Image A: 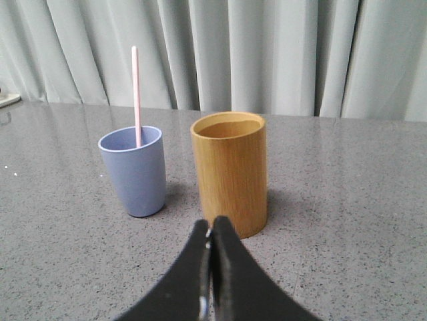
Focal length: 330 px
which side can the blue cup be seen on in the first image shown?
left

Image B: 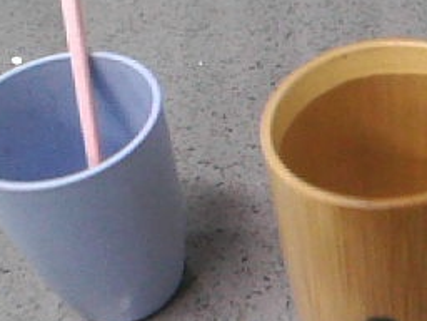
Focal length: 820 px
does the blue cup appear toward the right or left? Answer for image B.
left

